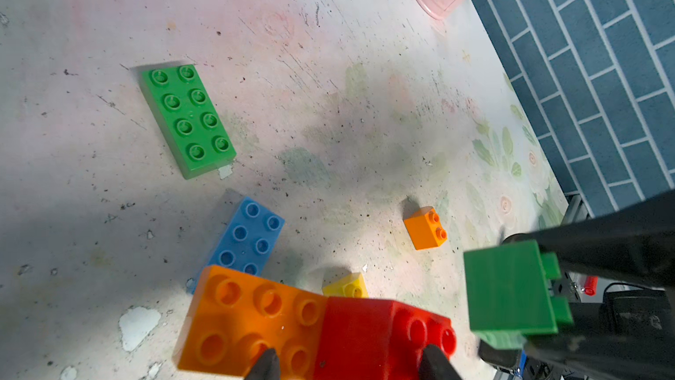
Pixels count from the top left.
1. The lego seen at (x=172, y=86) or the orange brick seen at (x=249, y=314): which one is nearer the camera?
The orange brick
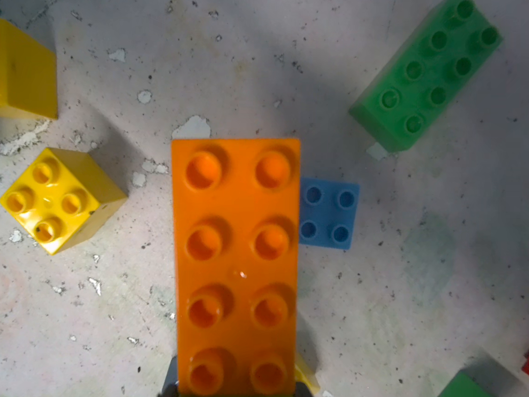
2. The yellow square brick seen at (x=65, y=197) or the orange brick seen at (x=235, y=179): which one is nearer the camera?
The orange brick
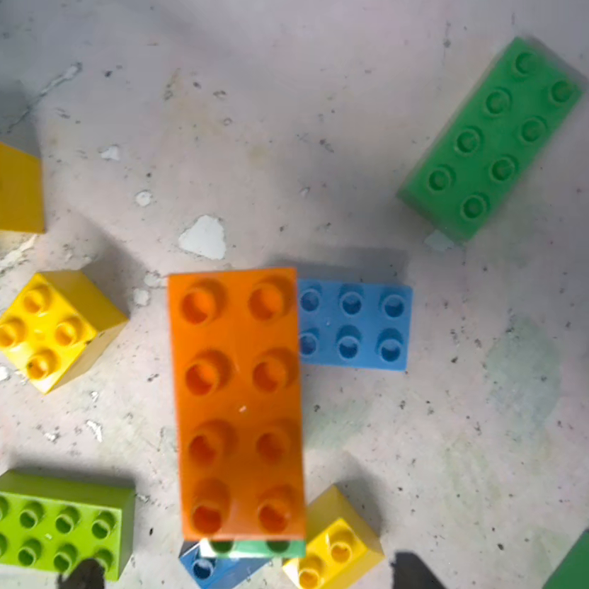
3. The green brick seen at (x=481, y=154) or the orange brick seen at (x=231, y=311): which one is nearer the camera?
The orange brick
